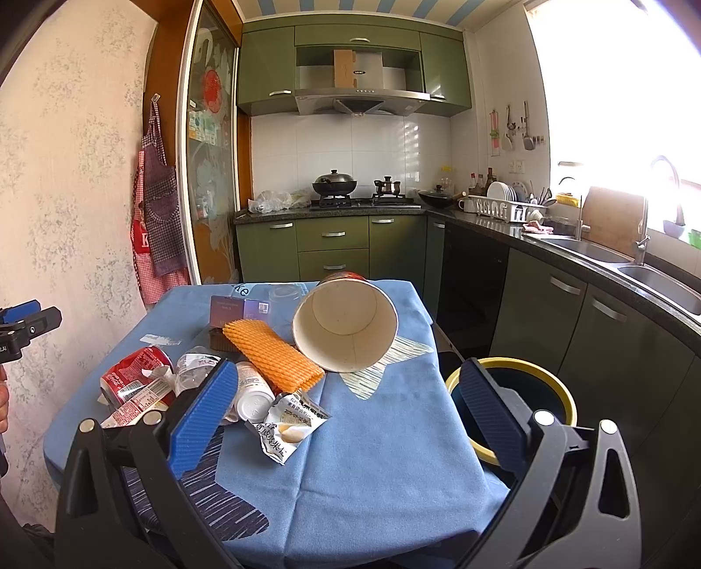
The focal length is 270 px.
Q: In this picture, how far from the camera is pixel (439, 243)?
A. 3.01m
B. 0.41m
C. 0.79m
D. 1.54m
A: D
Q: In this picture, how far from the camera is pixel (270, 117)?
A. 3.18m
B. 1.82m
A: B
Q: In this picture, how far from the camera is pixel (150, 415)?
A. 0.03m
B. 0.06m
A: B
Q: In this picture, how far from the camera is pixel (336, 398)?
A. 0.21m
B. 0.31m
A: B
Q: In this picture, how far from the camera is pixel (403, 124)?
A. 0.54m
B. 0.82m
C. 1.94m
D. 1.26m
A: C
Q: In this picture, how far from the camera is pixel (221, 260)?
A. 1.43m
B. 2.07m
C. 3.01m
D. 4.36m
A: A
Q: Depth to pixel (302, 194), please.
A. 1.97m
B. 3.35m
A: A
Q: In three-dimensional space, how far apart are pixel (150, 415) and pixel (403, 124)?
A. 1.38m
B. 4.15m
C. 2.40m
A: C
